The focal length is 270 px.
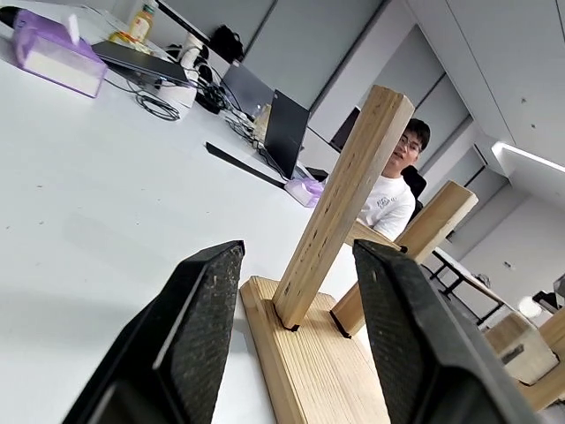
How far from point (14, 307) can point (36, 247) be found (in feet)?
0.17

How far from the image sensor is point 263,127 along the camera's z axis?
117.3 cm

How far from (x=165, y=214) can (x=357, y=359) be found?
260 mm

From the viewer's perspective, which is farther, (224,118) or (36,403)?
(224,118)

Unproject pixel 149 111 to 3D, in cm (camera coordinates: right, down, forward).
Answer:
(-30.7, -25.5, 58.0)

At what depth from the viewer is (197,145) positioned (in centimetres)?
61.0

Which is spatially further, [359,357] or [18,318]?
[359,357]

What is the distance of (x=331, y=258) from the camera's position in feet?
0.68

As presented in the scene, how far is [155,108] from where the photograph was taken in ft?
2.06

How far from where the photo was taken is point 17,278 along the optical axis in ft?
0.52

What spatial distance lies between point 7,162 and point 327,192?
0.27 metres

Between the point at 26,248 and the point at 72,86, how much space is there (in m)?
0.38

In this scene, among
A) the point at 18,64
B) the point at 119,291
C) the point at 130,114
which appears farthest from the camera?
the point at 130,114

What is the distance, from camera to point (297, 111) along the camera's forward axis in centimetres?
91.2

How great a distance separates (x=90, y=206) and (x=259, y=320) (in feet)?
0.61

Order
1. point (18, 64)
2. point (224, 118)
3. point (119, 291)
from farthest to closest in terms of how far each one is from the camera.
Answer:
point (224, 118) → point (18, 64) → point (119, 291)

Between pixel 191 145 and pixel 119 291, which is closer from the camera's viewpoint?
pixel 119 291

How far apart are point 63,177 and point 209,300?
0.28 metres

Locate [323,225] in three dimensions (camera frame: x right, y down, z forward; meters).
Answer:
(0.024, -0.003, 0.204)

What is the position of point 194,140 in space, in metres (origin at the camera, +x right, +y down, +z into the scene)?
(-0.225, -0.206, 0.620)

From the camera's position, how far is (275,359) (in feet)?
0.67

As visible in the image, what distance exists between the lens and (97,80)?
435mm

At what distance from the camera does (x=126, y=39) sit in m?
0.88
